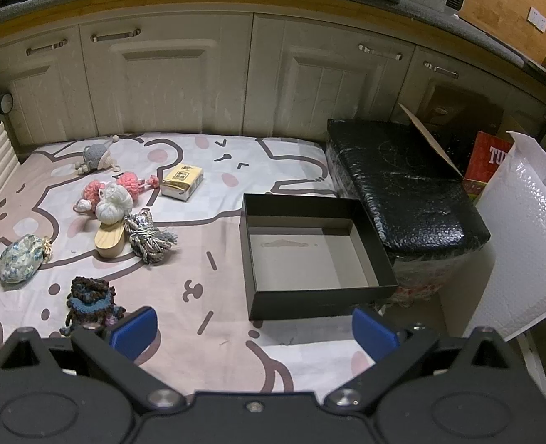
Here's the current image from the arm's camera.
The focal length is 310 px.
Operator: What's the depth of the spot at pixel (x=35, y=204) in this frame?
a) 9 inches
b) 19 inches
Robot: b
Operator: What's the extra depth of the spot at pixel (x=219, y=85) beyond the spot at pixel (x=179, y=357)?
a) 10 inches
b) 6 inches
Robot: a
Operator: Check which of the spot at pixel (x=459, y=297) and the spot at pixel (x=398, y=198) is farther from the camera.
a) the spot at pixel (x=398, y=198)
b) the spot at pixel (x=459, y=297)
Robot: b
Operator: Say whether the spot at pixel (x=386, y=78) is located less than 30 inches from the camera that shot this.
a) No
b) Yes
Robot: b
Operator: 12 inches: is the spot at pixel (x=418, y=180) farther than that from the camera?
a) Yes
b) No
Robot: a
